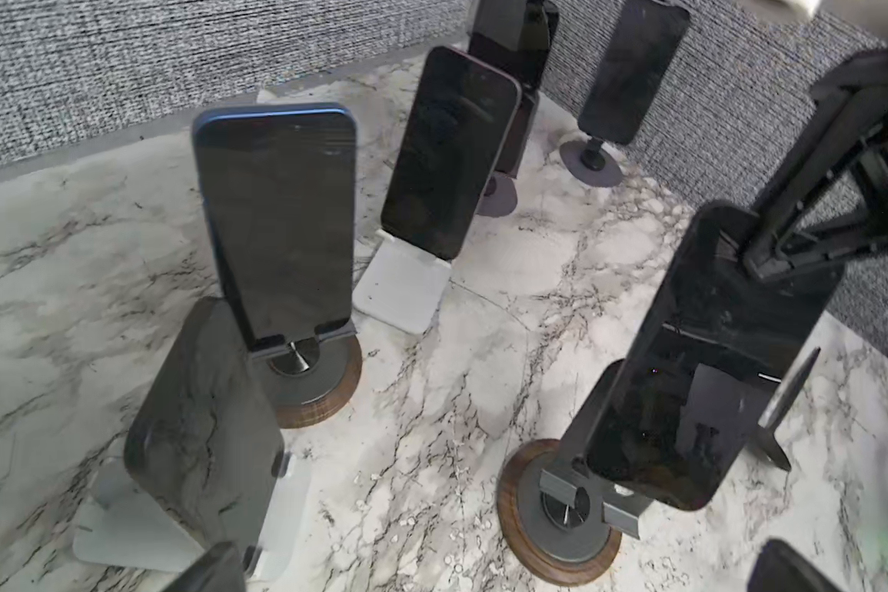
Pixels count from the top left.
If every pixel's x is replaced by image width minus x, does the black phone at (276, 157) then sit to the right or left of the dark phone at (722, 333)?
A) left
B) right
B
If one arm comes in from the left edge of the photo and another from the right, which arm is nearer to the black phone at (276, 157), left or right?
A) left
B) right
A
